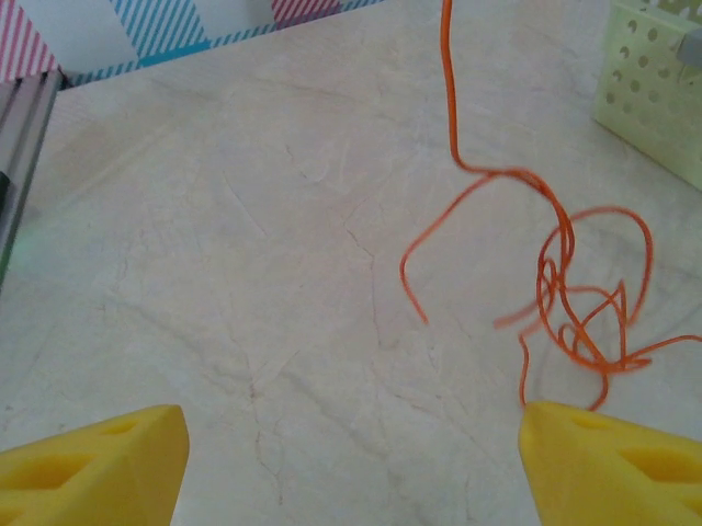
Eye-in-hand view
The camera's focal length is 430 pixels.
(1) Determine the left-right offset of the light-green perforated plastic basket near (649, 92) from the fingertips. In cm, please.
Solution: right 17.8
(2) In this picture, how far from the camera is the light-green perforated plastic basket? In cm, please. Digits only.
Solution: 25.3
(3) From the hand camera, give the light-green perforated plastic basket's vertical offset from the gripper centerline. In cm, please.
Solution: up 5.2
